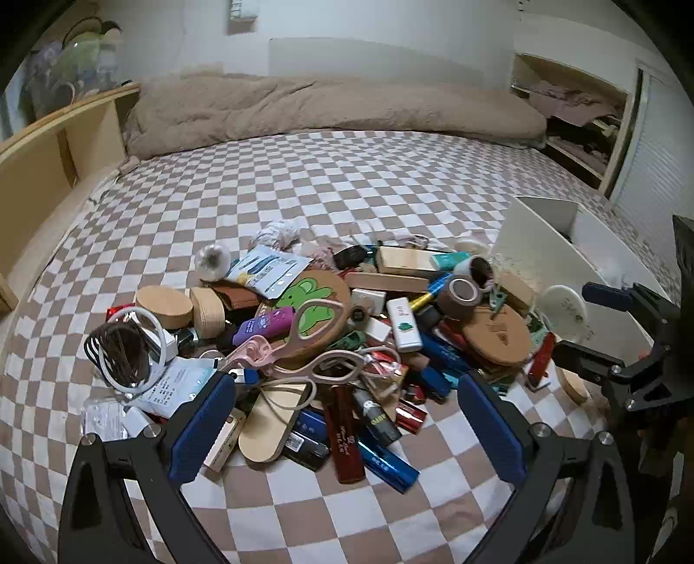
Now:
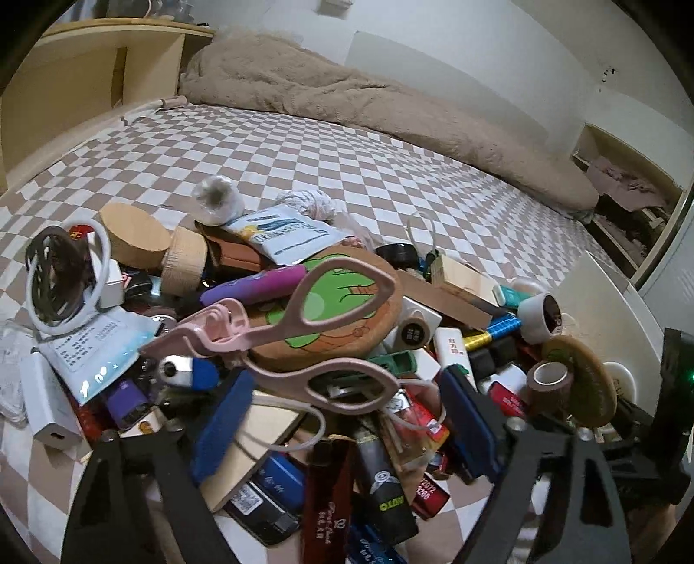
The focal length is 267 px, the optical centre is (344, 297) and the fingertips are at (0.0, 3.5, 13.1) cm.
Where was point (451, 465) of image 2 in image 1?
[424, 392]
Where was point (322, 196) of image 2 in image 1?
[284, 224]
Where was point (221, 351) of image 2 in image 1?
[261, 365]
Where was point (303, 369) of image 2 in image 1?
[308, 363]
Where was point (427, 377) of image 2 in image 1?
[382, 337]
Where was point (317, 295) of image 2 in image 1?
[304, 320]
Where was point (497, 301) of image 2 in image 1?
[434, 267]
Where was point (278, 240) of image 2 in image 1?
[264, 279]
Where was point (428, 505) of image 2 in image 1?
[412, 422]
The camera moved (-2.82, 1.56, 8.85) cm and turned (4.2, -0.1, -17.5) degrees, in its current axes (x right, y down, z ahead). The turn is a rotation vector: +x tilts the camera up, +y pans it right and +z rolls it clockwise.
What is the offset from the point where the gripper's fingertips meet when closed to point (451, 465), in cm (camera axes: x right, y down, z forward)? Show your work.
Same point in image 1: (424, 392)
Lens distortion: too large to triangulate
Estimated depth ≈ 14.6 cm
Right of the camera ≈ 7.4 cm
Down from the camera ≈ 11.5 cm
From the fingertips = (right, down, depth) − fingertips = (7.4, 11.5, 14.6) − (0.0, 3.5, 13.1) = (7.4, 8.0, 1.5) cm
Would the fingertips close on that exact spot? no
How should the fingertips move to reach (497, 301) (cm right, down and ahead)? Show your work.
Same point in image 1: (434, 267)
Lens distortion: too large to triangulate
Estimated depth ≈ 21.0 cm
Right of the camera ≈ 13.7 cm
Down from the camera ≈ 0.3 cm
From the fingertips = (right, down, depth) − fingertips = (13.7, 0.3, 21.0) − (0.0, 3.5, 13.1) = (13.7, -3.2, 7.9) cm
Would the fingertips close on that exact spot? no
